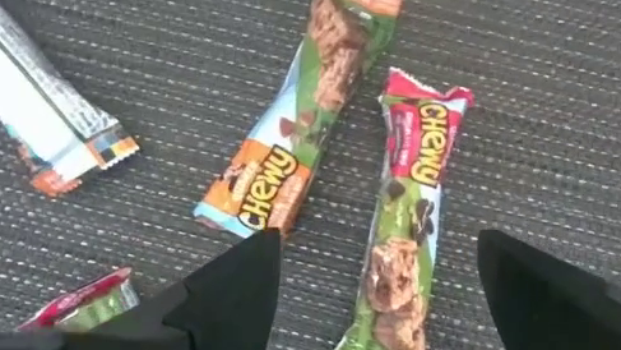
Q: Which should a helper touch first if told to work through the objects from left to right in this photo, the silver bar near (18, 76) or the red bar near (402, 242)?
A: the silver bar
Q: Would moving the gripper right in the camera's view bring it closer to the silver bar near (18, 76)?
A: no
